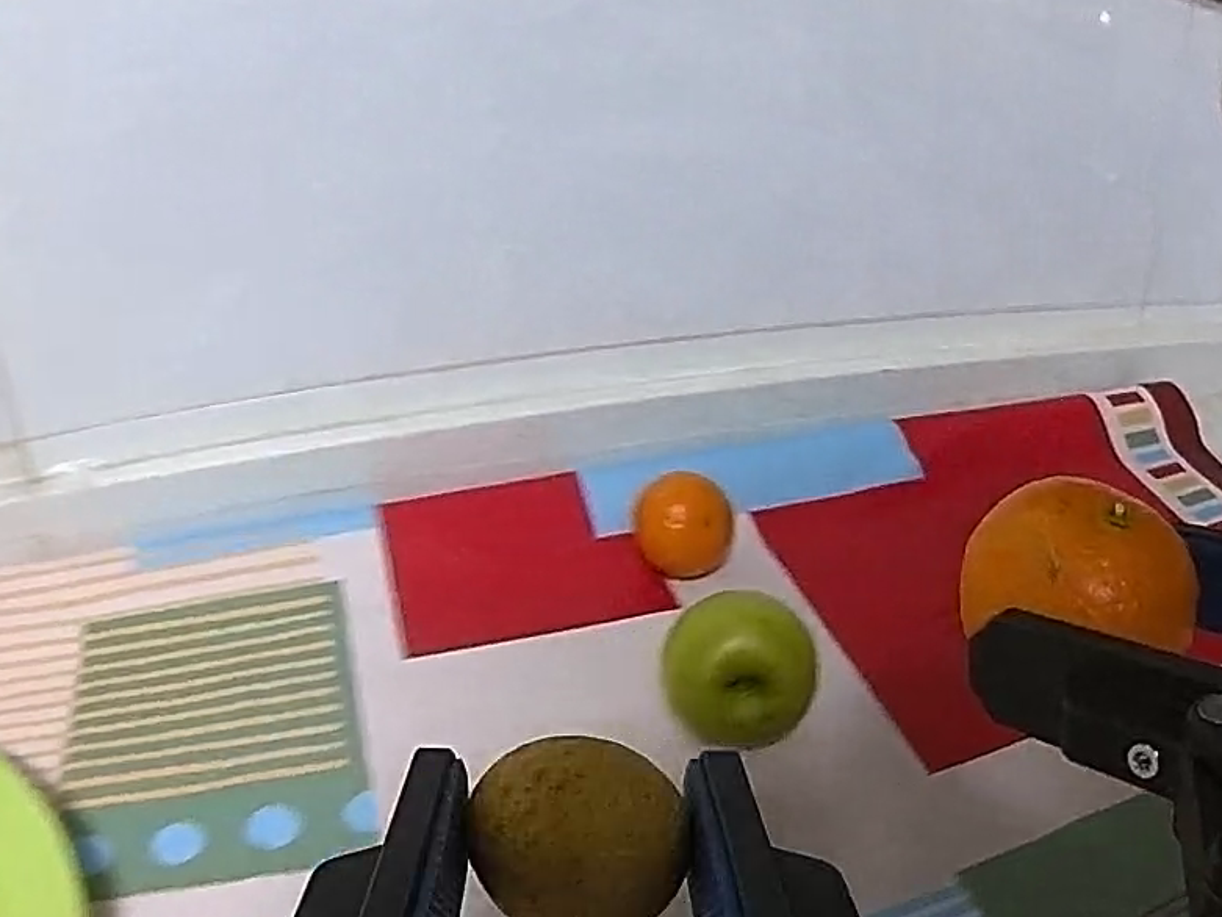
Pulled directly away from the camera, would the brownish-green round fruit at 578,837 lead the way ahead of the green apple?
no
If an editor dragged the two together until they overlapped, respecting occlusion by depth, which of the brownish-green round fruit at 578,837 or the green apple would get covered?
the green apple
